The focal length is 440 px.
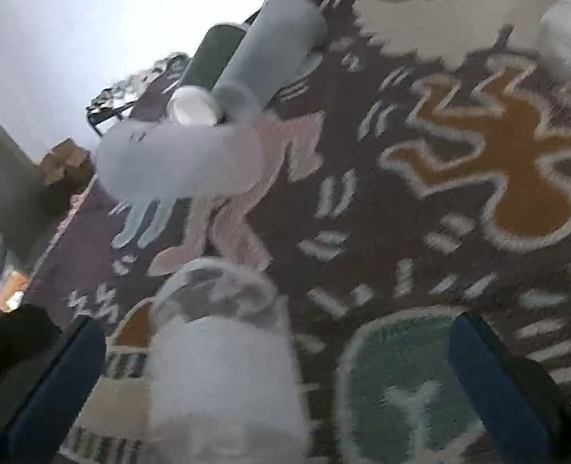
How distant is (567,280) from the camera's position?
177 mm

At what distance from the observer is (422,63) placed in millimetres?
369

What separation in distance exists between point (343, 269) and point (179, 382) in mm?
126

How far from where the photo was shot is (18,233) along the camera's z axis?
2.443 metres

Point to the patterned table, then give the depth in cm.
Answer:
(524, 244), 20.3 cm

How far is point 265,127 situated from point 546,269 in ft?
1.014

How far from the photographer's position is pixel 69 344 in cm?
9.6

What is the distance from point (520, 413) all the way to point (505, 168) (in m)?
0.204

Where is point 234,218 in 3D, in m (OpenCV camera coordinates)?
(-0.041, -0.011, 0.346)

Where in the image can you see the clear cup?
[230,379]

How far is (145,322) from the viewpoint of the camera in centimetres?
31.3

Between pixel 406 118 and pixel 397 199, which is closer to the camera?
pixel 397 199

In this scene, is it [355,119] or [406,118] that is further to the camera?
[355,119]

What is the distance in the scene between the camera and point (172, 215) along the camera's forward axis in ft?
1.324

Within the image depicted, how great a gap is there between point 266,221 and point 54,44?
236.6 centimetres

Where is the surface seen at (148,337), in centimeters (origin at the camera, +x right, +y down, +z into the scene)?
(-9.8, 7.8, 30.0)

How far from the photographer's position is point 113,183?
1.307 ft

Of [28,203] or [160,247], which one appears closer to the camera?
[160,247]

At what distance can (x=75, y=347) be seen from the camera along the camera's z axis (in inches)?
3.77
